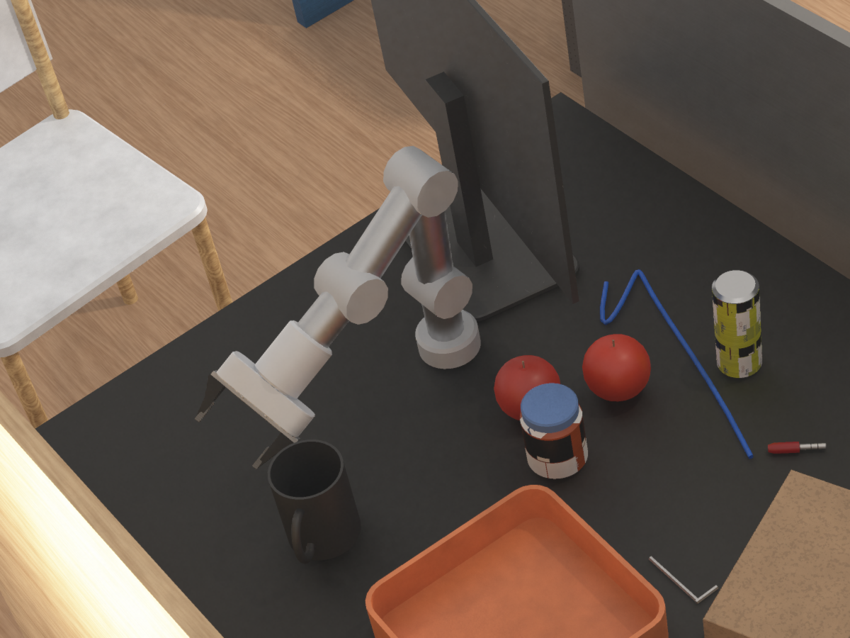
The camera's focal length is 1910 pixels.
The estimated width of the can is 0.05 m.
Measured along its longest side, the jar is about 0.11 m.
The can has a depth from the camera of 2.18 m.
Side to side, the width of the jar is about 0.07 m.
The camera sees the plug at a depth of 2.15 m.
